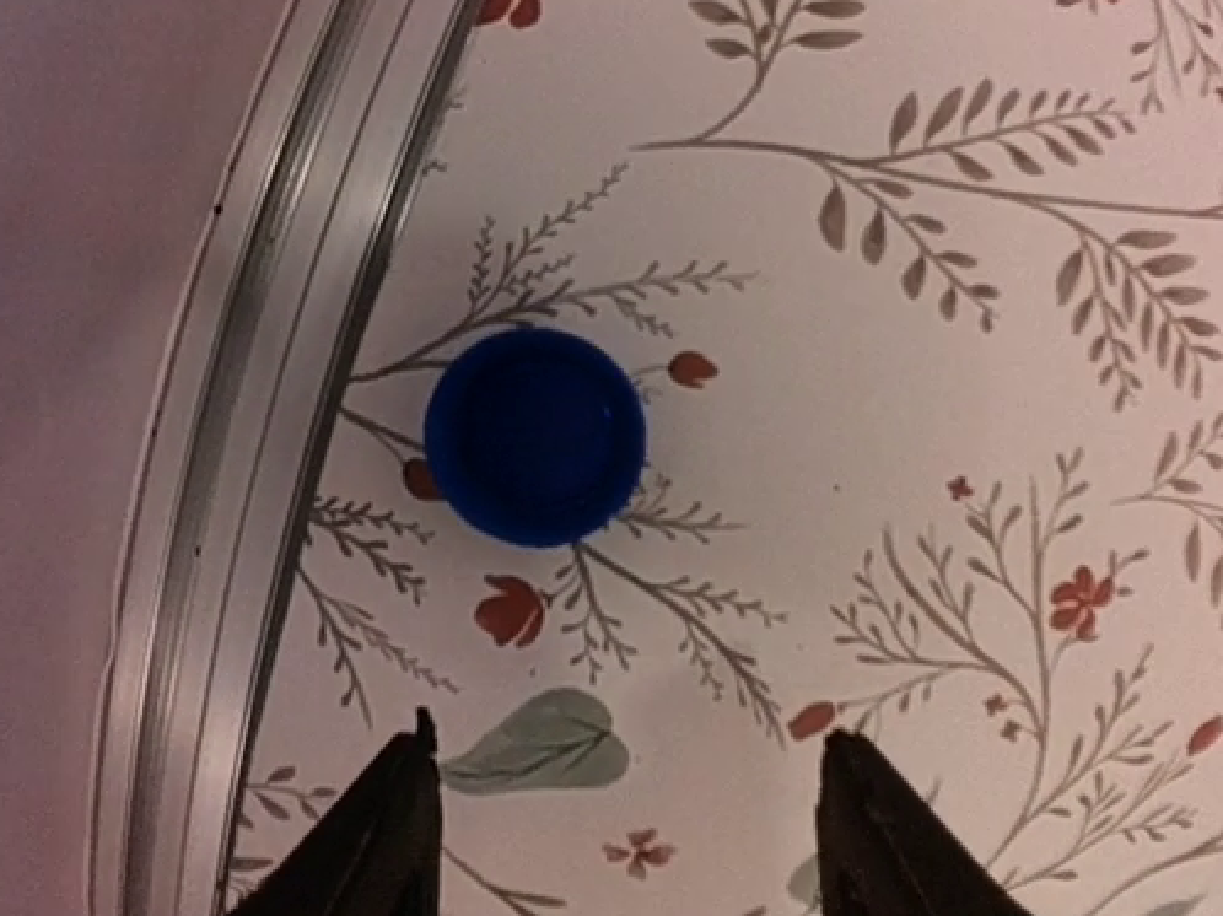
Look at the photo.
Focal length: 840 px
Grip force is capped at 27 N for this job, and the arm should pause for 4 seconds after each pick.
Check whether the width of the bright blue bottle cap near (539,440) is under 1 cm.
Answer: nope
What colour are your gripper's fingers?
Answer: They look black.
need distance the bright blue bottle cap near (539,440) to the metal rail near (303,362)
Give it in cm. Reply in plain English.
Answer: Somewhere around 4.4 cm.
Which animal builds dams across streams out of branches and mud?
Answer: Beavers build dams across streams out of branches and mud.
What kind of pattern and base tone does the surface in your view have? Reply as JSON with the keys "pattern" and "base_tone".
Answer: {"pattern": "floral and leafy", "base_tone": "pale pinkish"}
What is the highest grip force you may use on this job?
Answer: The highest grip force I may use is 27 N.
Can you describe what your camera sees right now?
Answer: I'm looking down at a round blue object, like a cap or small cup, on a pale surface printed with leafy sprigs and reddish flowers. A ridged metal strip runs along the left side, with a plain pinkish area beyond it. Two dark gripper fingers show at the bottom.
